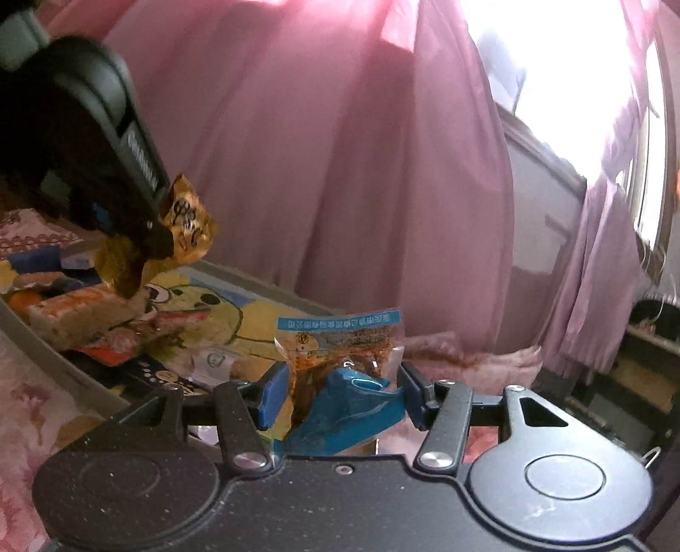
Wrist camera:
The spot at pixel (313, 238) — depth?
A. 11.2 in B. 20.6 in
B.
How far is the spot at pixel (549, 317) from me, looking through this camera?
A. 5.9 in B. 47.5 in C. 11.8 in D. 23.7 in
D.
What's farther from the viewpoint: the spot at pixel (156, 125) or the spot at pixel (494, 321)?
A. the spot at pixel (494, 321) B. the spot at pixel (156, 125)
B.
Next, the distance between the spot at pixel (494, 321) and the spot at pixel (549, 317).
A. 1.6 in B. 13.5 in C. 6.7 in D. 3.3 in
B.
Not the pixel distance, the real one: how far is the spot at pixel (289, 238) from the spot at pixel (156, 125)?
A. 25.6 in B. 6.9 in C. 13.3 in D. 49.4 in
C.
